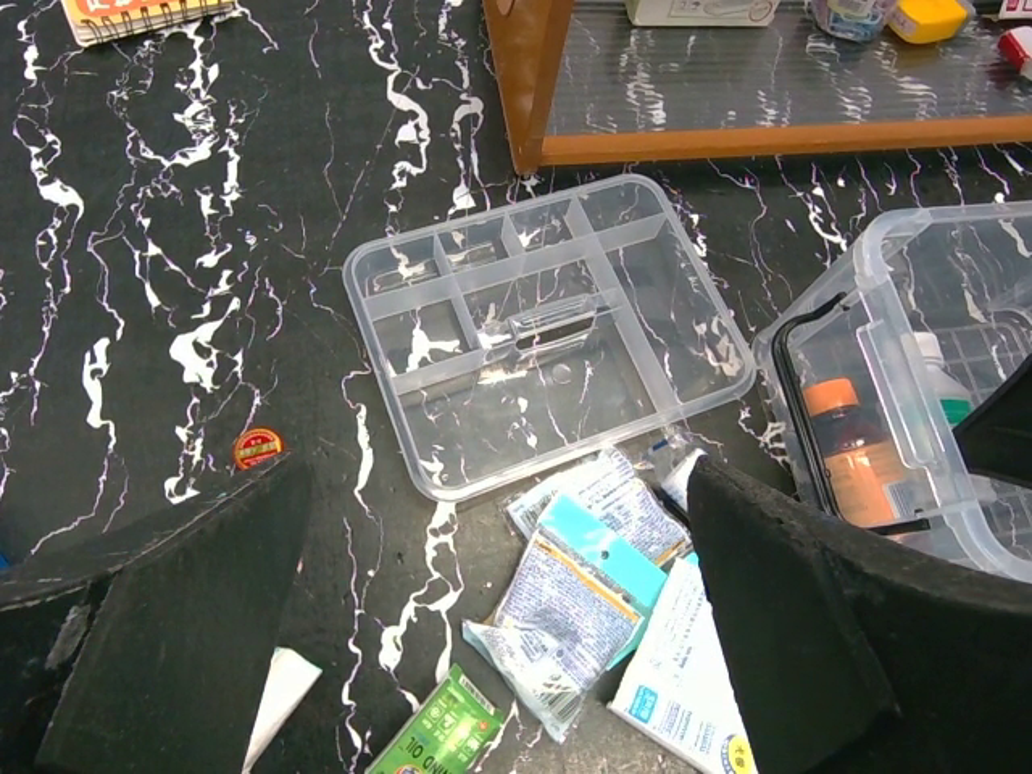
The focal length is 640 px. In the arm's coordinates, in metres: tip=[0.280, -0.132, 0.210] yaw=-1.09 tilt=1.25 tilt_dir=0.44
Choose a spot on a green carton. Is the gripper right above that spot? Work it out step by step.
Green carton: pixel (442, 740)
Going straight down, the gripper lands at: (457, 562)
Error right in the image ≈ -0.005 m
Error up in the image ≈ -0.080 m
Image right, in the arm's axes = (cos(yaw), sin(yaw)) = (cos(-1.09), sin(-1.09)) = (0.462, -0.887)
Image up, in the arm's axes = (-sin(yaw), cos(yaw)) = (0.887, 0.462)
Move = error right · image right + error up · image up = -0.005 · (0.462, -0.887) + (-0.080) · (0.887, 0.462) = (-0.073, -0.033) m
New position = tip + move = (0.280, -0.132) + (-0.073, -0.033) = (0.207, -0.165) m
Length of the move = √((-0.073)² + (-0.033)²) = 0.080 m
Lined up (within 0.02 m)? 0.080 ≥ 0.02, so no
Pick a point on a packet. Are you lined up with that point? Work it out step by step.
Packet: pixel (565, 620)
Going straight down, the gripper lands at: (457, 562)
Error right in the image ≈ 0.053 m
Error up in the image ≈ -0.029 m
Image right, in the arm's axes = (cos(yaw), sin(yaw)) = (cos(-1.09), sin(-1.09)) = (0.462, -0.887)
Image up, in the arm's axes = (-sin(yaw), cos(yaw)) = (0.887, 0.462)
Move = error right · image right + error up · image up = 0.053 · (0.462, -0.887) + (-0.029) · (0.887, 0.462) = (-0.001, -0.060) m
New position = tip + move = (0.280, -0.132) + (-0.001, -0.060) = (0.279, -0.192) m
Length of the move = √((-0.001)² + (-0.060)²) = 0.060 m
Lined up (within 0.02 m)? 0.060 ≥ 0.02, so no
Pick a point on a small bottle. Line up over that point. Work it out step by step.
Small bottle: pixel (868, 476)
Going straight down, the gripper lands at: (457, 562)
Error right in the image ≈ 0.205 m
Error up in the image ≈ 0.041 m
Image right, in the arm's axes = (cos(yaw), sin(yaw)) = (cos(-1.09), sin(-1.09)) = (0.462, -0.887)
Image up, in the arm's axes = (-sin(yaw), cos(yaw)) = (0.887, 0.462)
Move = error right · image right + error up · image up = 0.205 · (0.462, -0.887) + 0.041 · (0.887, 0.462) = (0.131, -0.163) m
New position = tip + move = (0.280, -0.132) + (0.131, -0.163) = (0.411, -0.295) m
Length of the move = √(0.131² + (-0.163)²) = 0.209 m
Already lined up (within 0.02 m)? 0.209 ≥ 0.02, so no
